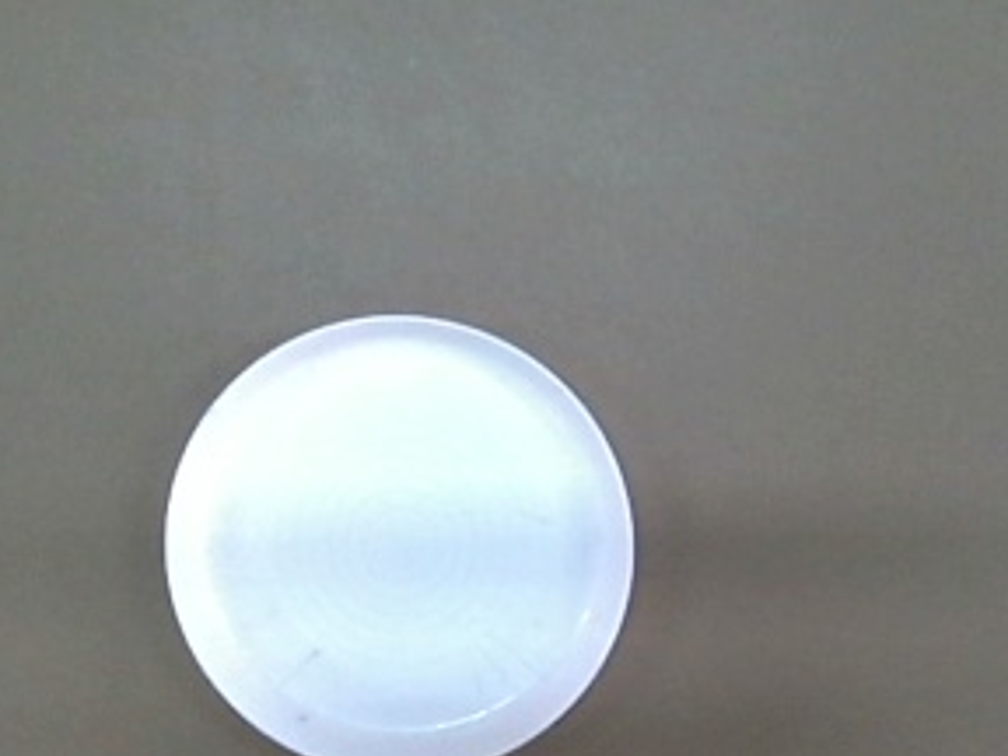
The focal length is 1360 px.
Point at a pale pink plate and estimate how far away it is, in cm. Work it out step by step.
Location: (400, 544)
Edges: (233, 382), (562, 711)
Span in the image = √((562 − 233)² + (711 − 382)²) = 465 px
True span ≈ 18.4 cm
Depth = focal length × true span ÷ span in the image = 1360 × 18.4 ÷ 465 = 53.8 cm
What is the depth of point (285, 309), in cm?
53.5
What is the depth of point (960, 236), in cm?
52.4
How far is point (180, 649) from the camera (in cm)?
56.0
